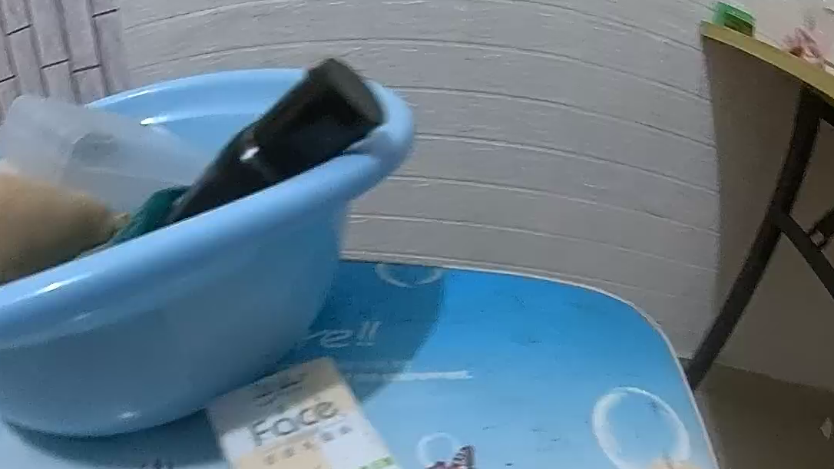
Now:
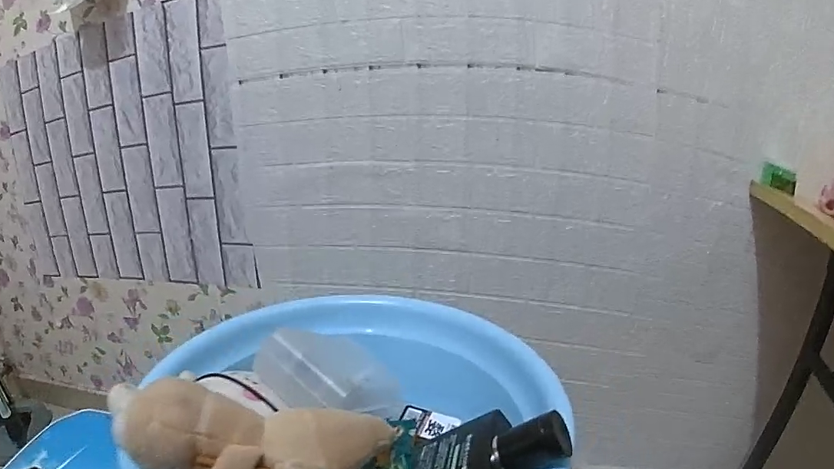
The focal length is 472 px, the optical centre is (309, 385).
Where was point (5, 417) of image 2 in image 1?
out of view
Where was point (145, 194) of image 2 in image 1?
[33, 76]
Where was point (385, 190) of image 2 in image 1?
[276, 29]
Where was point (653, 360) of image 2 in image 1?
[597, 207]
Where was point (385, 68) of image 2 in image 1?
out of view
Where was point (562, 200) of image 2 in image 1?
[477, 27]
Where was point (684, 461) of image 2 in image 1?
hidden
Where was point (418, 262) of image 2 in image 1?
hidden
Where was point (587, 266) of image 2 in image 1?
[512, 98]
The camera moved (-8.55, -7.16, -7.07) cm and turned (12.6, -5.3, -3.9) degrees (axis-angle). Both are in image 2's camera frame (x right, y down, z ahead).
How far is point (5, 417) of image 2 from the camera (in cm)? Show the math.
Same point in image 1: out of view, so can't triangulate
Estimated depth ≈ 118.7 cm
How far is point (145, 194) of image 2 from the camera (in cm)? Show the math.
Same point in image 1: (33, 76)
Lens distortion: too large to triangulate
Estimated depth ≈ 85.7 cm
